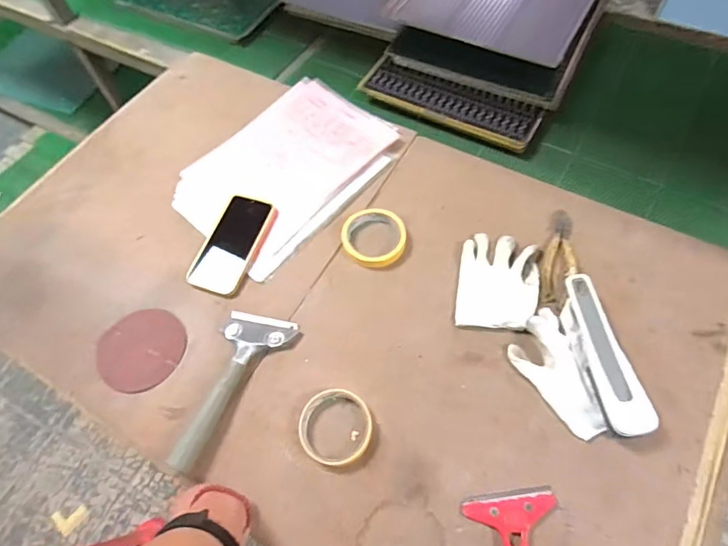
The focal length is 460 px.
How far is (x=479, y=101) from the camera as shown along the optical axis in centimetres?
85.1

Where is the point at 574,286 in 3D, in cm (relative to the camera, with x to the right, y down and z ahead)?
(27.4, 1.7, 59.3)

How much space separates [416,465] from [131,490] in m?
1.097

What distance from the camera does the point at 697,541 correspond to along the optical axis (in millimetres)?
483

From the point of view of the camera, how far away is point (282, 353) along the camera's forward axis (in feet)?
2.014

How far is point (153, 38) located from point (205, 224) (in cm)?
64.8

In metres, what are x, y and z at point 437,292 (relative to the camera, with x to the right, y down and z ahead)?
(0.104, 0.027, 0.649)

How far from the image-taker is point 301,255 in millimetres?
690

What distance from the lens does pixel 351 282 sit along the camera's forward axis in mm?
664

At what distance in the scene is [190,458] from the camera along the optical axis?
0.552 metres

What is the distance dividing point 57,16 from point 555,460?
141.3 cm

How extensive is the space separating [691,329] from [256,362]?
0.570 meters

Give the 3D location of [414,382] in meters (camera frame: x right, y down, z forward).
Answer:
(0.064, 0.140, 0.589)

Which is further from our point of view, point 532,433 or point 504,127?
point 504,127

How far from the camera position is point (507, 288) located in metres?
0.629

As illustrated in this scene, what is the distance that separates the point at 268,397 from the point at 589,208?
54.5 cm

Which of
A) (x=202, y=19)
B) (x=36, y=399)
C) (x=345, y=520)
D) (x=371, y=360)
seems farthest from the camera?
(x=36, y=399)

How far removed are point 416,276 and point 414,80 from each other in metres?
0.437

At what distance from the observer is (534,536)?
493 millimetres

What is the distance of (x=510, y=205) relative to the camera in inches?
27.74

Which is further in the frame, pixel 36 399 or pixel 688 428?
pixel 36 399

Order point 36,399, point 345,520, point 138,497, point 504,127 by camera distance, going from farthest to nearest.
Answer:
point 36,399
point 138,497
point 504,127
point 345,520

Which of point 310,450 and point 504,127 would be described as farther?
point 504,127
